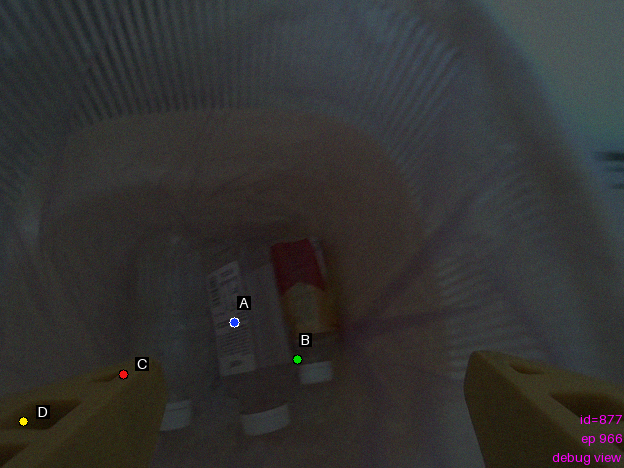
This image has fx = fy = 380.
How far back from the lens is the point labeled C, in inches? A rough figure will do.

3

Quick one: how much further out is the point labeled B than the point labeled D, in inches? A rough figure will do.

10

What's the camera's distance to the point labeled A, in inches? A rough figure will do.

13

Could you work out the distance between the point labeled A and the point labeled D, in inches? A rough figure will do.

11

